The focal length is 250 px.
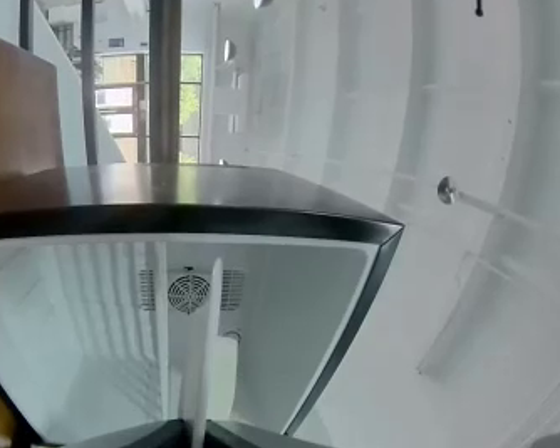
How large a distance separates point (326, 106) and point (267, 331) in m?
5.244

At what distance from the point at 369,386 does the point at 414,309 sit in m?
1.191

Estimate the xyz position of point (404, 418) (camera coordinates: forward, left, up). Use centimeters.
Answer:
(213.5, -142.8, -179.6)

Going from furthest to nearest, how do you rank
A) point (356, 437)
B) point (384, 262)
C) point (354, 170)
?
point (354, 170) > point (356, 437) > point (384, 262)

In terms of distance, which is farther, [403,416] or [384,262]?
[403,416]

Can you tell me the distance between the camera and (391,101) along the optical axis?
3.795 meters

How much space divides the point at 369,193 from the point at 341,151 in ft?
3.256

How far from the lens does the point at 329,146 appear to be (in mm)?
4922

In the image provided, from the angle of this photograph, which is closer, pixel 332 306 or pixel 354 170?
pixel 332 306

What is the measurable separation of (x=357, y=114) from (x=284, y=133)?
1.955 m

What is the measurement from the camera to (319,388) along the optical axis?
1.037 feet

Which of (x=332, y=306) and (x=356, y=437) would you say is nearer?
(x=332, y=306)

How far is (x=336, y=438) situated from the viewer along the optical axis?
6.016 ft

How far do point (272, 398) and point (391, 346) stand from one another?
3.370m

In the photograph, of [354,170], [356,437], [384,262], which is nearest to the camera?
[384,262]

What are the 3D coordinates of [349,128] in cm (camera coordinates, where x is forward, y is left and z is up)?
(453.6, -118.7, 159.7)

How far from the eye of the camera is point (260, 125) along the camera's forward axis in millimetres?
5891

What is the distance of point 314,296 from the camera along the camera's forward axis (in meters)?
0.325

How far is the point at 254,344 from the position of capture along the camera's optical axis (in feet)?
1.449

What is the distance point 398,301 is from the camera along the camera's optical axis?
3.440 meters

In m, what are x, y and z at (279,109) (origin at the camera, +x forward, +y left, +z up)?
(5.900, -0.072, 2.534)

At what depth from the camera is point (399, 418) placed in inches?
83.91

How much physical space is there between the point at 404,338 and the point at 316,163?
340.2cm
